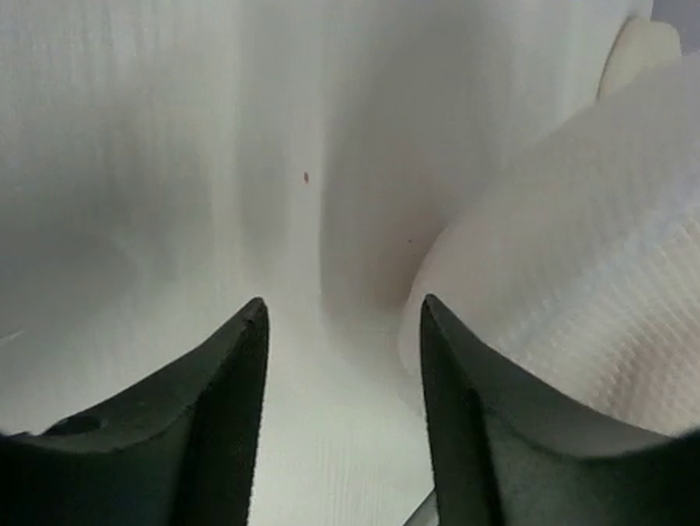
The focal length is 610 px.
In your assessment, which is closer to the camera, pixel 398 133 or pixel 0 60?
pixel 0 60

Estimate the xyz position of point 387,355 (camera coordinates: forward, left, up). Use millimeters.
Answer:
(272, -16, -40)

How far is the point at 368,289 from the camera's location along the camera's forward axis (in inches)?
9.65

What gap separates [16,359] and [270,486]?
11.6 centimetres

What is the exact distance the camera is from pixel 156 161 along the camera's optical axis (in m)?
0.144

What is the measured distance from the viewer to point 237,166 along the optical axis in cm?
16.7

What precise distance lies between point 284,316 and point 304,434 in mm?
54

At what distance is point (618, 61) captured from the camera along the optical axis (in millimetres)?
491

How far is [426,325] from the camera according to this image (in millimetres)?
132

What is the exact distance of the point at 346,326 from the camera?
23.7 centimetres

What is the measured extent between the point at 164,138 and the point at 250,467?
0.257 feet

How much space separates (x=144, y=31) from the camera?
13.3 cm

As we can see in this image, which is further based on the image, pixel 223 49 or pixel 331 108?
pixel 331 108

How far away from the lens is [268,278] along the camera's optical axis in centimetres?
19.1

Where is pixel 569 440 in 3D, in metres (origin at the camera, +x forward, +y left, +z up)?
(0.068, -0.024, -0.019)

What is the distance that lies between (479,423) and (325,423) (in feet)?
0.551

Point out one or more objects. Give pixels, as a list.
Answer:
- mesh (663, 292)

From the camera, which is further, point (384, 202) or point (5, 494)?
point (384, 202)
